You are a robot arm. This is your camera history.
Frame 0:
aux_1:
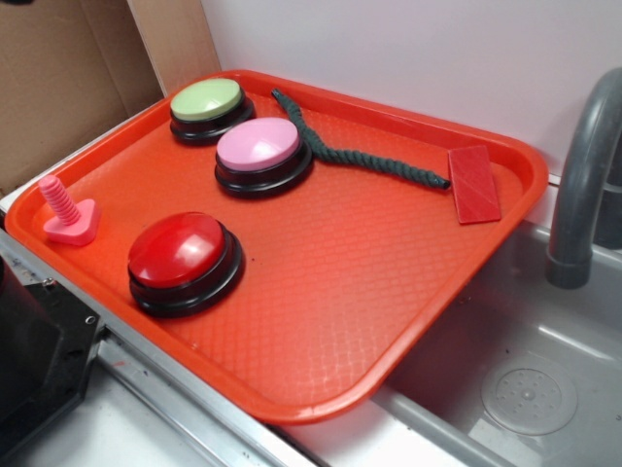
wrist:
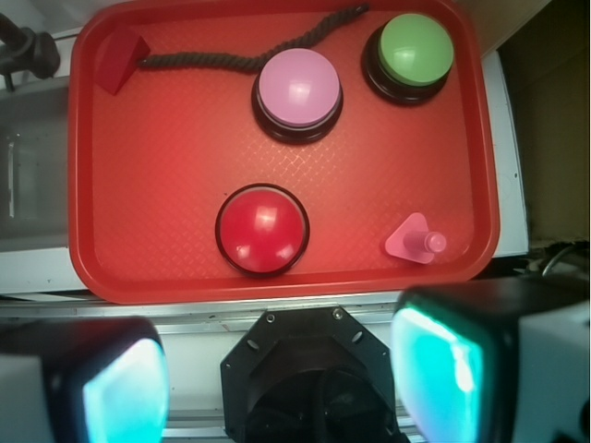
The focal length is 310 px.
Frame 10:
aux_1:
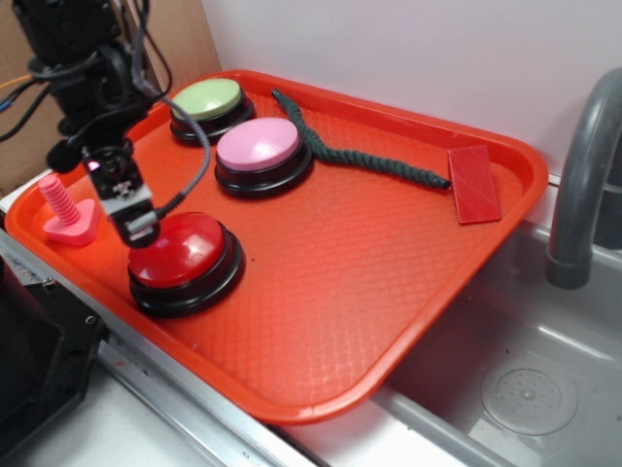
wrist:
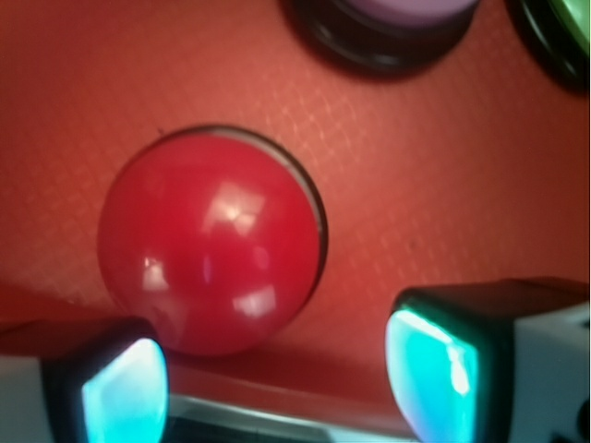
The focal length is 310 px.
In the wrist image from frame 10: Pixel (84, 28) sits 4.7 inches from the camera.
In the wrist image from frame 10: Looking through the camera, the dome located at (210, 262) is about 3.6 inches away.
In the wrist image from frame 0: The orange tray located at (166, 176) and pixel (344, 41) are 8.8 inches apart.
